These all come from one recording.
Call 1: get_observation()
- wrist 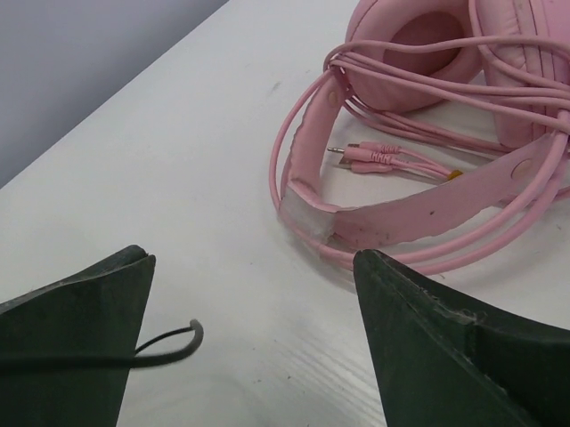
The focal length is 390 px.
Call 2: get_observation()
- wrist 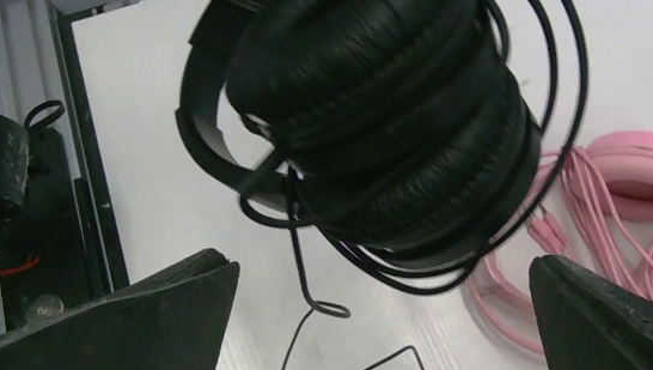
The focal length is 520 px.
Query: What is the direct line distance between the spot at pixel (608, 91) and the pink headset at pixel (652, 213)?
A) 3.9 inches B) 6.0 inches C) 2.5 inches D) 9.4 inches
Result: B
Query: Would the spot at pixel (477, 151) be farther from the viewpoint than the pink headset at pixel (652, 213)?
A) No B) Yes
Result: A
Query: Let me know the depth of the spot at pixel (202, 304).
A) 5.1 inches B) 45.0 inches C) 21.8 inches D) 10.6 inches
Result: A
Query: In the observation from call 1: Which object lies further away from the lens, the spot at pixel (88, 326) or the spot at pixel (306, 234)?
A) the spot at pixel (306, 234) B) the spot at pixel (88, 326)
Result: A
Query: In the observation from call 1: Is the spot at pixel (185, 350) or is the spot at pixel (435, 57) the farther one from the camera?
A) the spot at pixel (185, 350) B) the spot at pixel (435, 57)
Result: B
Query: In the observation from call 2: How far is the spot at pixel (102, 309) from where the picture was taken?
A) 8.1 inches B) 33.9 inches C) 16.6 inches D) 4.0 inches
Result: D
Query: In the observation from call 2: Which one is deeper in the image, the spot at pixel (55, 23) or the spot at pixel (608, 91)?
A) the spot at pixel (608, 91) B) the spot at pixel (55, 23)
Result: B
